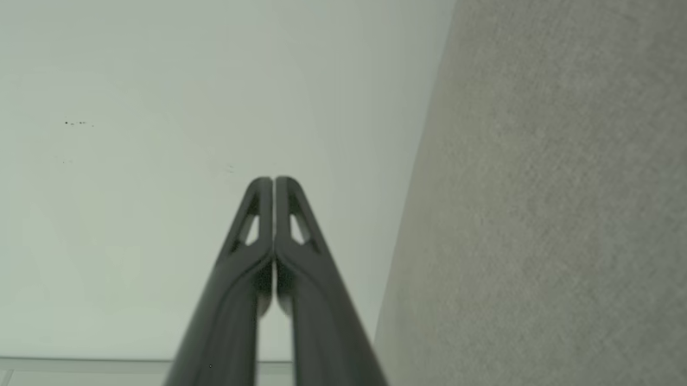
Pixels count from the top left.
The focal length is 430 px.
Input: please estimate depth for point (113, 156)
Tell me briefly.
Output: Close to 66.6 centimeters.
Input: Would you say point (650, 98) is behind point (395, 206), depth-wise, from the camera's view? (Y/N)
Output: N
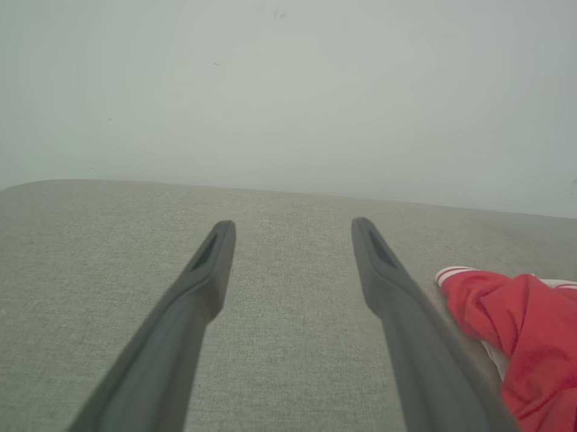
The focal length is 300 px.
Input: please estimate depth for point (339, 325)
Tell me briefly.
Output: Close to 24.9 centimeters.
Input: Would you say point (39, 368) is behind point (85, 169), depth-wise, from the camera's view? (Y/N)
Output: N
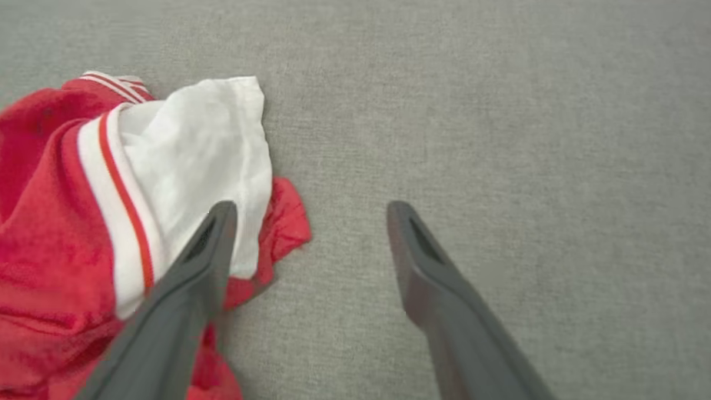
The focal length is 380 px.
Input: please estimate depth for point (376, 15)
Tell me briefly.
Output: Close to 27.3 centimeters.
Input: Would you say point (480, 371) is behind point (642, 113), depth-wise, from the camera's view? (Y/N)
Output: N
